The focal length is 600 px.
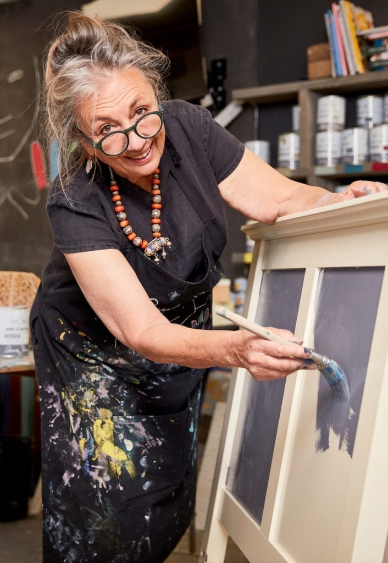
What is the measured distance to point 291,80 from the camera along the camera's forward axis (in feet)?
11.5

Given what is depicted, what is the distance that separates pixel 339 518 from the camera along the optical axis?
854mm

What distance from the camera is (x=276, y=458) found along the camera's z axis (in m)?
1.11

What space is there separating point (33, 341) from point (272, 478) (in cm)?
76

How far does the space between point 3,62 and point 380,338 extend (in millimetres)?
4496

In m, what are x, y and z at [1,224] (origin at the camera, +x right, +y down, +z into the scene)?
(-1.47, -0.44, 4.59)

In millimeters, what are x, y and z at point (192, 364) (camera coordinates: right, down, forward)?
(-3, 142, 1027)

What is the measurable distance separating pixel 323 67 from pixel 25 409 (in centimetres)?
235

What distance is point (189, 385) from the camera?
5.06 ft

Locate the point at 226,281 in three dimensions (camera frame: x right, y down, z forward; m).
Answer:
(0.17, 0.00, 3.14)

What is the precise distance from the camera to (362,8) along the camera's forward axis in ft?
10.4

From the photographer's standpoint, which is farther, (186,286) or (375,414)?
(186,286)

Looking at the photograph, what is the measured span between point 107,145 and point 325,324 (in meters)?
0.56

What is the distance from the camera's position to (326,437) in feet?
3.07

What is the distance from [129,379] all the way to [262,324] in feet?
1.14

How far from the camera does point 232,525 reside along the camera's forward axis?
130 centimetres

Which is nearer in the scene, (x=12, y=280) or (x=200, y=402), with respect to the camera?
(x=200, y=402)

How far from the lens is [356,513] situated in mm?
798

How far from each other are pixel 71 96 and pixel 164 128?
217mm

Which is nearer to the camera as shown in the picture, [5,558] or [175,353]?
[175,353]

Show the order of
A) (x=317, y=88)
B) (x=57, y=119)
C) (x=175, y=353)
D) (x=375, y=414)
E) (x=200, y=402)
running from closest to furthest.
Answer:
(x=375, y=414)
(x=175, y=353)
(x=57, y=119)
(x=200, y=402)
(x=317, y=88)

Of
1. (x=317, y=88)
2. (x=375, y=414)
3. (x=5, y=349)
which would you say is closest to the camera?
(x=375, y=414)

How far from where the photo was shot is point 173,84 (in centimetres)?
378
